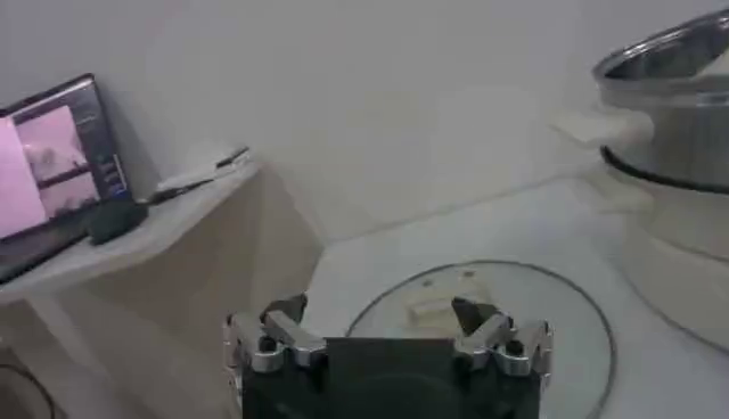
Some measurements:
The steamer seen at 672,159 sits 26 cm from the camera.
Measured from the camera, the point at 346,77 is 64 cm away.
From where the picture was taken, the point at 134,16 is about 65 cm away.
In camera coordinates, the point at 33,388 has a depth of 105 cm.
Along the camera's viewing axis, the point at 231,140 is 71 cm out.
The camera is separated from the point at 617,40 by 56 cm.
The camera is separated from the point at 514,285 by 45 cm.
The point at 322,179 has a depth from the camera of 72 cm.
